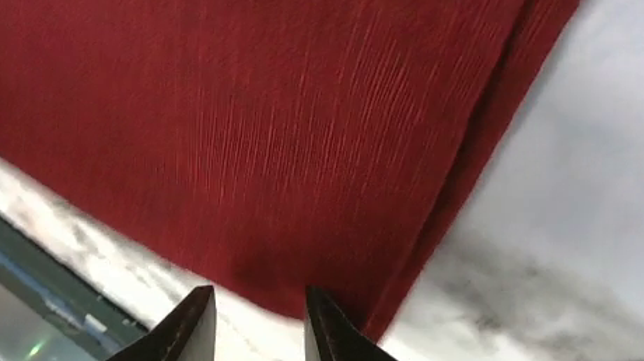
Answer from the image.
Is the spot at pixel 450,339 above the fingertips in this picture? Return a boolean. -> False
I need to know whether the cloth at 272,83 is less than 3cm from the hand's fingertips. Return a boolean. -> False
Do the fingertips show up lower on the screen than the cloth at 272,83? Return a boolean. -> True
